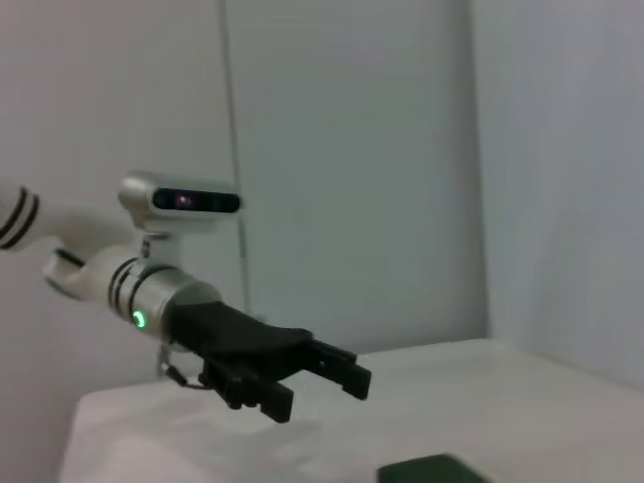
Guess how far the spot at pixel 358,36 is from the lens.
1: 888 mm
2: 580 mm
1
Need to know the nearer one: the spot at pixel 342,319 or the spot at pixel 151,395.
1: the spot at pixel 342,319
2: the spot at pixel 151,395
2
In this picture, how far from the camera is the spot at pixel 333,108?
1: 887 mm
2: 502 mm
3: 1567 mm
1
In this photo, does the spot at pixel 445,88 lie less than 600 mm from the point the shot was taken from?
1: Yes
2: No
2
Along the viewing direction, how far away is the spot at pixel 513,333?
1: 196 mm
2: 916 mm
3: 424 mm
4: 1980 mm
2
